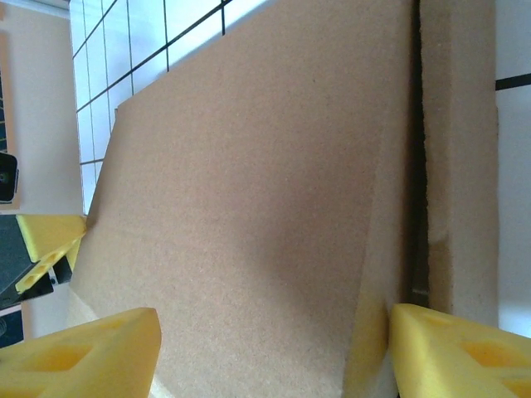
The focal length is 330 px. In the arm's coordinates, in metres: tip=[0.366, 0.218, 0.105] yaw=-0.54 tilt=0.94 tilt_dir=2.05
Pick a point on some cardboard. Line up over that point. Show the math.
Cardboard: at (458, 29)
Going straight down, the gripper lands at: (284, 319)
Gap right in the picture: about 0.031 m
Gap up in the picture: about 0.086 m
Picture right, in the arm's axes = (cos(yaw), sin(yaw)) = (cos(-0.54), sin(-0.54)) = (0.858, -0.514)
Picture up, in the arm's axes = (-sin(yaw), cos(yaw)) = (0.514, 0.858)
Move = gap right * picture right + gap up * picture up = 0.031 * (0.858, -0.514) + 0.086 * (0.514, 0.858) = (0.071, 0.058) m
Goal = tip + move = (0.366, 0.218) + (0.071, 0.058) = (0.437, 0.276) m
Length of the move = sqrt(0.071^2 + 0.058^2) = 0.092 m
Lined up before the move (within 0.02 m)? 0.092 >= 0.02, so no
